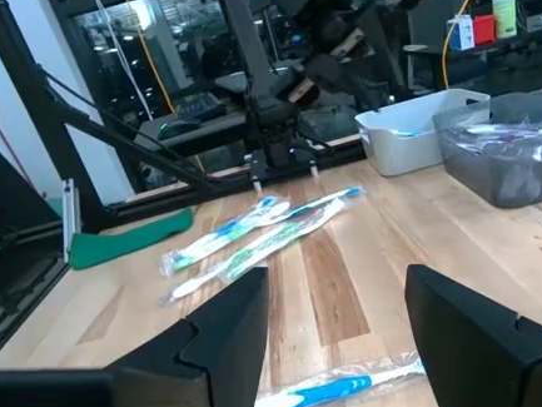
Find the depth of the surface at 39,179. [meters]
~3.560m
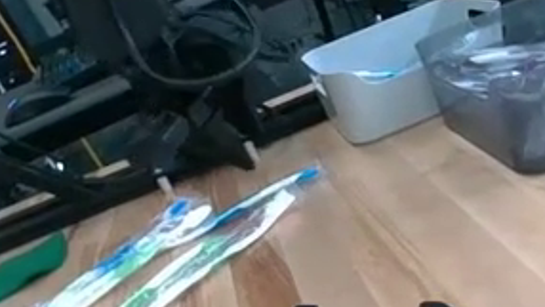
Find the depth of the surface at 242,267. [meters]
~0.488m
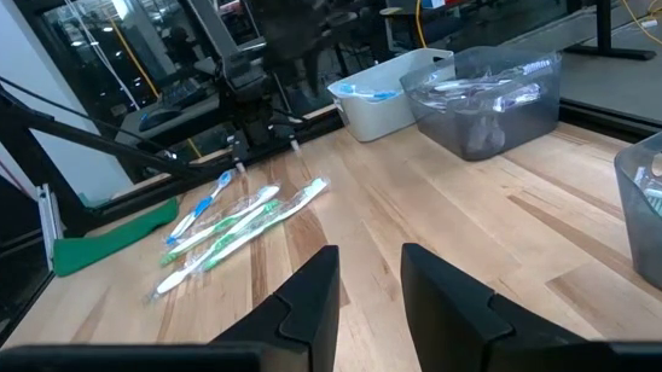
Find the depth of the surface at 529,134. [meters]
~0.454m
